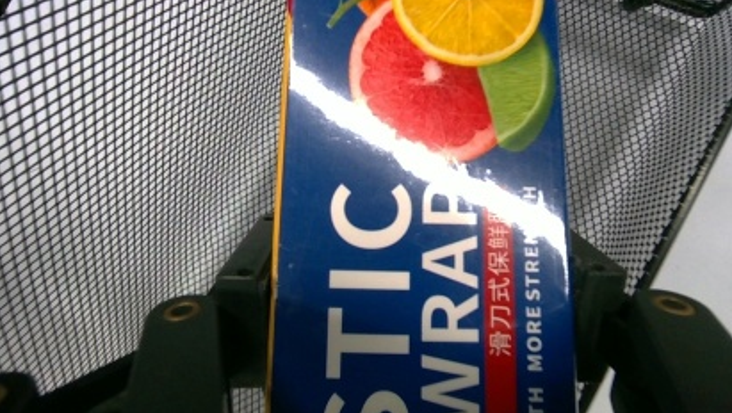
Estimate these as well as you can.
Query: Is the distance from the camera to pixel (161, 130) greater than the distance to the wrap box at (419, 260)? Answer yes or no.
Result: Yes
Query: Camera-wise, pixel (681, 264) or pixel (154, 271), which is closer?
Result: Pixel (681, 264)
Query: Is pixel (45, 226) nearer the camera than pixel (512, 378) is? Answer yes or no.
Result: No
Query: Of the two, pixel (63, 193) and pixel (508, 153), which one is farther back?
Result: Pixel (63, 193)
